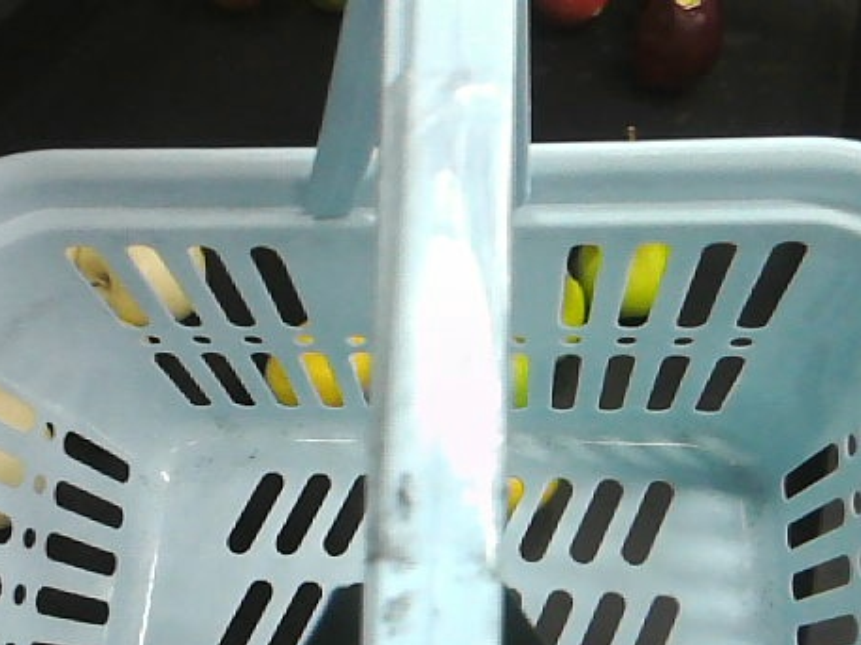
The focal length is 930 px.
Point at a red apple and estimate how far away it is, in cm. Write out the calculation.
Pixel: (686, 48)
Opposite edges: (637, 44), (720, 44)
Apparent size = 720 - 637 = 83 px
True size ≈ 7.4 cm
Depth = focal length × true size / apparent size = 930 × 7.4 / 83 = 82.9 cm
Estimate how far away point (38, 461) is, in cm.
28.8
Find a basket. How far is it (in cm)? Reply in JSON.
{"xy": [769, 545], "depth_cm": 30.9}
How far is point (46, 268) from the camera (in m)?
0.25
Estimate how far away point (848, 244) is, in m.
0.21
